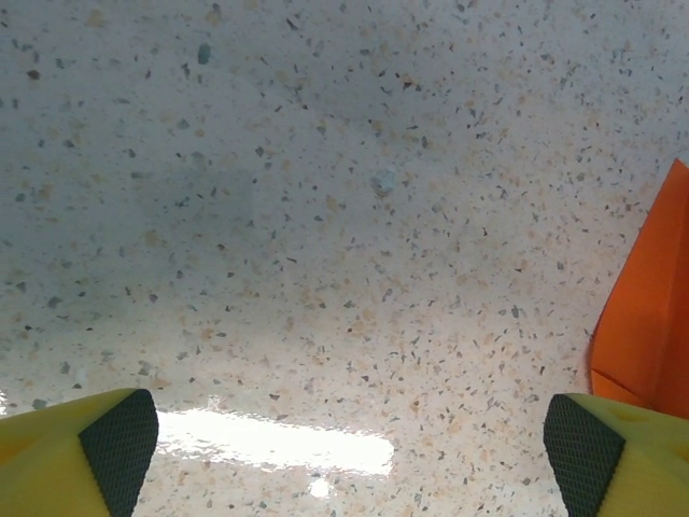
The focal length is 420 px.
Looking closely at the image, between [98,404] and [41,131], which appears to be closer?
[98,404]

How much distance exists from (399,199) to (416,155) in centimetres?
1.5

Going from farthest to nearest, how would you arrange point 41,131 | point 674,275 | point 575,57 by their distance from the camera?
1. point 674,275
2. point 575,57
3. point 41,131

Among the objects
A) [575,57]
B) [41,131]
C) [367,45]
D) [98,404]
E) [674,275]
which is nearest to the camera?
[98,404]

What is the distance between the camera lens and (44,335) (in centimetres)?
11.1

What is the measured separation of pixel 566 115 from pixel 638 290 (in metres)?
0.083

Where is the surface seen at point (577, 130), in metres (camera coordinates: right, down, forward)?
(0.088, -0.048, 0.158)

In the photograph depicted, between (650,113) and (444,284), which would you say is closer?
(444,284)

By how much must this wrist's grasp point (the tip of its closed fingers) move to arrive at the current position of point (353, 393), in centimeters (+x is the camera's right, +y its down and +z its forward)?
(0.2, 1.2, 4.9)

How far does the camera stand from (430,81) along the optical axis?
136mm

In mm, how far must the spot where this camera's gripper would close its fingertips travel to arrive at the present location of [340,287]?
49

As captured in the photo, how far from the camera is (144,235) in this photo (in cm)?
11.5

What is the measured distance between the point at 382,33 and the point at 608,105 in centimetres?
9.7

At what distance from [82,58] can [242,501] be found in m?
0.137

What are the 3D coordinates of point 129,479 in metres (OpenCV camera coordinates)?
(-0.044, 0.045, 0.085)

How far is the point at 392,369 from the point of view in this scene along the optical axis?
14.5cm

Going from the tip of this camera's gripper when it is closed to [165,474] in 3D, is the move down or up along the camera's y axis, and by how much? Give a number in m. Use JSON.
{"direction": "down", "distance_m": 0.031}

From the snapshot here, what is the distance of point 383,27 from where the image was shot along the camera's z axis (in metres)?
0.129

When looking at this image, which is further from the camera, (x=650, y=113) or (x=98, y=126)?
(x=650, y=113)

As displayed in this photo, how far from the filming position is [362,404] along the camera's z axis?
143 mm

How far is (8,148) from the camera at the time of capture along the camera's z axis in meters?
0.103

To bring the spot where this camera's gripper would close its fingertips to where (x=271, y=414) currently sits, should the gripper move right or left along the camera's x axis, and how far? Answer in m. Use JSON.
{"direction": "left", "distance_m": 0.024}

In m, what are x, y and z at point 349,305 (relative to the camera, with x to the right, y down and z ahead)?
(0.002, 0.015, 0.137)

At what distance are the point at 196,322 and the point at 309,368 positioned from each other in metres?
0.039

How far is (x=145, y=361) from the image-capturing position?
12.0 cm

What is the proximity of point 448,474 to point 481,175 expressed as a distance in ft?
0.370

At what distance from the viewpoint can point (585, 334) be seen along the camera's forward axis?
17.2 centimetres
